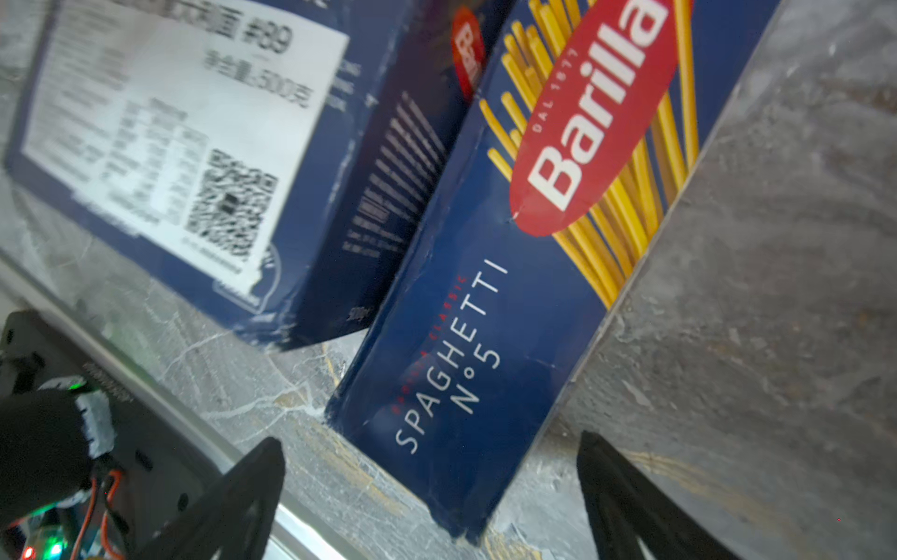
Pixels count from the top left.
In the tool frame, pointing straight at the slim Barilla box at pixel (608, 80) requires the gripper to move up.
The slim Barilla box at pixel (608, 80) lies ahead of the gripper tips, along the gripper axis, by 4.1 cm.
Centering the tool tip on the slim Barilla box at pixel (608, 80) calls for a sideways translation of 5.0 cm right.
